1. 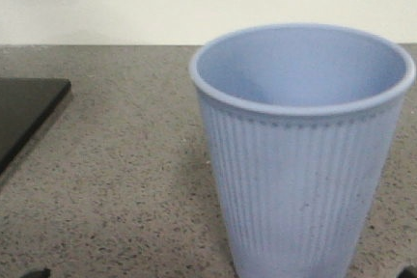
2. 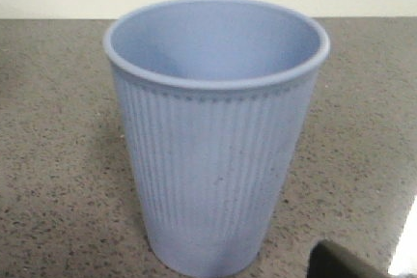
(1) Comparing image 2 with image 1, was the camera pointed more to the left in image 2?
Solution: no
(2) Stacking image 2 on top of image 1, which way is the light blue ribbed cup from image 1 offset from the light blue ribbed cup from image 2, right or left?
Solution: right
